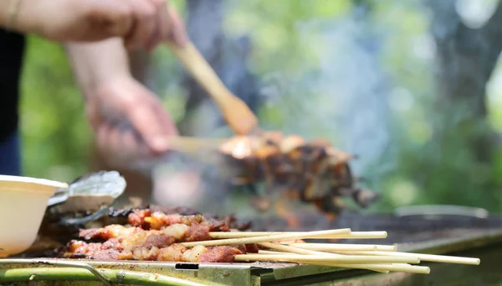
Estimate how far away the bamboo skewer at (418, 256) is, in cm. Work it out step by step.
Opposite edges: (337, 251), (479, 262)
Actual size ≈ 9.1 cm
Apparent size = √((479 − 337)² + (262 − 251)²) = 142 px
Focal length ≈ 1190 px
Distance from the camera = focal length × actual size ÷ apparent size = 1190 × 9.1 ÷ 142 = 76.3 cm
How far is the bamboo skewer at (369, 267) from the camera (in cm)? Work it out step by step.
Opposite edges: (321, 265), (429, 269)
Actual size ≈ 6.9 cm
Apparent size = √((429 − 321)² + (269 − 265)²) = 108 px
Distance from the camera = focal length × actual size ÷ apparent size = 1190 × 6.9 ÷ 108 = 76.0 cm
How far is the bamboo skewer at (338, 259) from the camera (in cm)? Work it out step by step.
Opposite edges: (234, 257), (419, 260)
Actual size ≈ 11.7 cm
Apparent size = √((419 − 234)² + (260 − 257)²) = 185 px
Distance from the camera = focal length × actual size ÷ apparent size = 1190 × 11.7 ÷ 185 = 75.3 cm
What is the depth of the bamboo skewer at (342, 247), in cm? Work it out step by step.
Opposite edges: (294, 246), (397, 247)
Actual size ≈ 6.8 cm
Apparent size = √((397 − 294)² + (247 − 246)²) = 103 px
Distance from the camera = focal length × actual size ÷ apparent size = 1190 × 6.8 ÷ 103 = 78.6 cm
